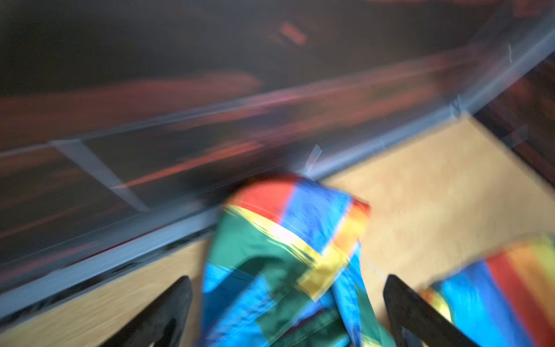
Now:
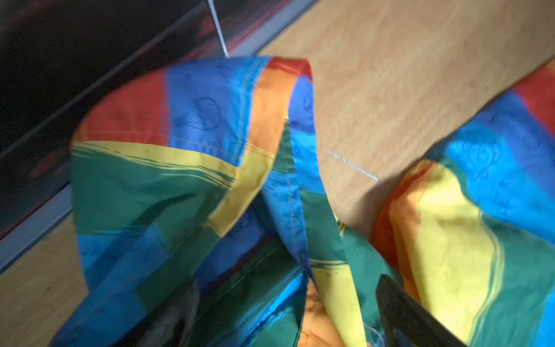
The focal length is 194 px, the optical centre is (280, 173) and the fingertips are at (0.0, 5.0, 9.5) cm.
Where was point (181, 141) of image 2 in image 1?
[288, 225]
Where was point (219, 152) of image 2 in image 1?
[309, 240]
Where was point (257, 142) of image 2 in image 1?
[337, 244]
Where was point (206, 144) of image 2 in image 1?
[302, 232]
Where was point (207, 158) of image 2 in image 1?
[300, 240]
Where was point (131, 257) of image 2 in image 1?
[249, 294]
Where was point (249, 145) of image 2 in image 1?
[331, 243]
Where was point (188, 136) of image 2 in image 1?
[293, 223]
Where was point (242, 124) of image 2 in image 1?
[330, 229]
